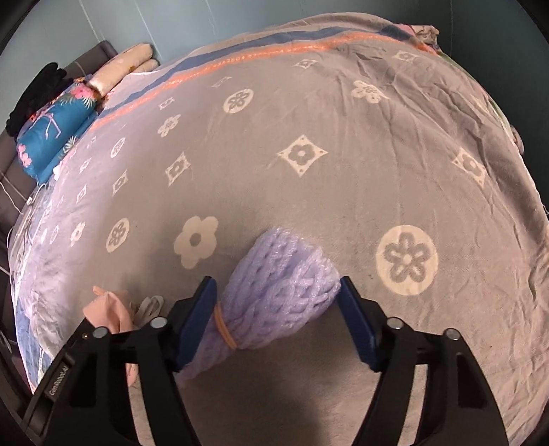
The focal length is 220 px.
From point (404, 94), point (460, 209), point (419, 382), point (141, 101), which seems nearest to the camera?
point (419, 382)

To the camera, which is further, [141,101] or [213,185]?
[141,101]

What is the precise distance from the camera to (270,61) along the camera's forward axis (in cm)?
29.3

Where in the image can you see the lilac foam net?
(283, 290)

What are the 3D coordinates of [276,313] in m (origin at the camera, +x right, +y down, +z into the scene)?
(0.001, 0.047, 0.105)

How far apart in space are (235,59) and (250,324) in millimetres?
469

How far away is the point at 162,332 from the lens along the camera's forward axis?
6.9 centimetres

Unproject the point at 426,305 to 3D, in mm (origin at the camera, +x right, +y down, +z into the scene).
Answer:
(89, 48, 98)

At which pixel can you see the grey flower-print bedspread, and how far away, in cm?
(311, 135), 18.4 cm

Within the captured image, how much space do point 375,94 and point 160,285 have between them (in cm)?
28.0

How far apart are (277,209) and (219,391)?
136 millimetres

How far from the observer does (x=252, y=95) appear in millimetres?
242

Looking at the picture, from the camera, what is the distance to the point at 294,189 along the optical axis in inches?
6.47

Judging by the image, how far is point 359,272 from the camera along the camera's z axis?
4.79 inches

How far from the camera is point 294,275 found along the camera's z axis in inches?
4.40

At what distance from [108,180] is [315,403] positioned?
39.8cm

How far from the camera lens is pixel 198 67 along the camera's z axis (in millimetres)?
396

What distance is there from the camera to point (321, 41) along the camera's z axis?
0.302m

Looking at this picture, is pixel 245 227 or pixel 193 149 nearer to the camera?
pixel 245 227
